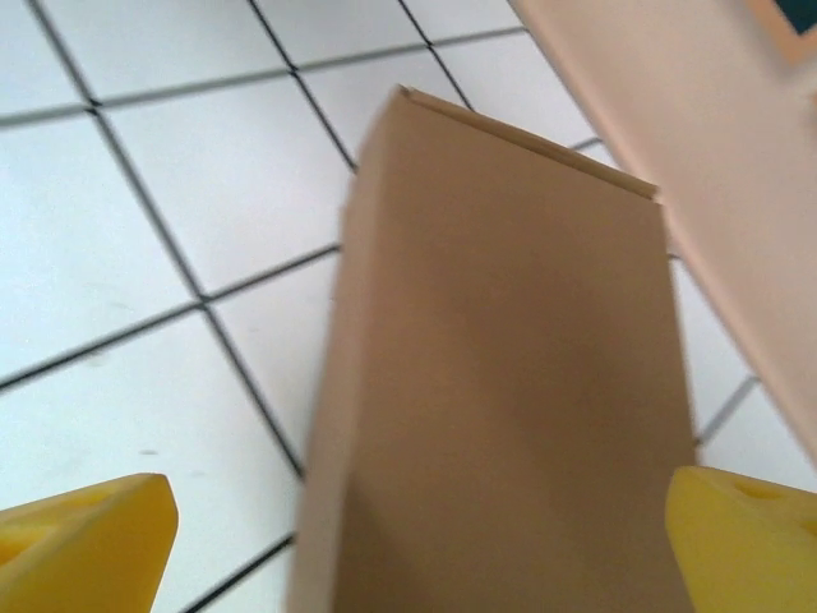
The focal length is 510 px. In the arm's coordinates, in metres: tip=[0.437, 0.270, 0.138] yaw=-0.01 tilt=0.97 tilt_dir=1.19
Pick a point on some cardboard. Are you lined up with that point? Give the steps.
Cardboard: pixel (501, 434)
Going straight down, the gripper lands at: (272, 517)
Offset right in the picture ≈ 0.069 m
Offset up in the picture ≈ 0.027 m
Picture right, in the arm's axes = (cos(yaw), sin(yaw)) = (cos(-0.01), sin(-0.01)) = (1.000, -0.010)
Picture up, in the arm's axes = (-sin(yaw), cos(yaw)) = (0.010, 1.000)
Move = offset right * picture right + offset up * picture up = 0.069 * (1.000, -0.010) + 0.027 * (0.010, 1.000) = (0.069, 0.026) m
Target = tip + move = (0.437, 0.270) + (0.069, 0.026) = (0.506, 0.296) m
Length of the move = sqrt(0.069^2 + 0.026^2) = 0.074 m
Lined up (within 0.02 m)? 0.074 >= 0.02, so no
